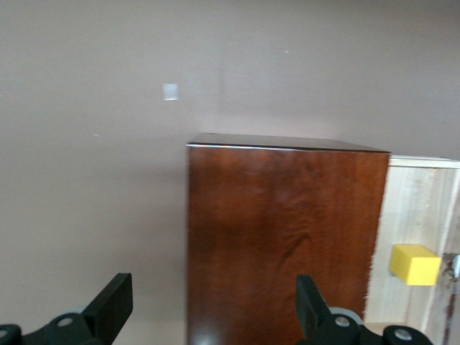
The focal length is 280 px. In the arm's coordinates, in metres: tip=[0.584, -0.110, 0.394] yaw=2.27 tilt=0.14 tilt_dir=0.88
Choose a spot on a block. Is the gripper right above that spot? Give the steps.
Block: pixel (414, 264)
Going straight down, the gripper lands at: (219, 191)
Error right in the image ≈ 0.303 m
Error up in the image ≈ -0.142 m
Image right, in the arm's axes = (cos(yaw), sin(yaw)) = (cos(2.27), sin(2.27)) = (-0.644, 0.765)
Image up, in the arm's axes = (-sin(yaw), cos(yaw)) = (-0.765, -0.644)
Move = error right * image right + error up * image up = 0.303 * (-0.644, 0.765) + (-0.142) * (-0.765, -0.644) = (-0.087, 0.323) m
Goal = tip + move = (0.584, -0.110) + (-0.087, 0.323) = (0.497, 0.213) m
Distance to move = sqrt((-0.087)^2 + 0.323^2) = 0.335 m
Lined up (within 0.02 m)? 0.335 >= 0.02, so no
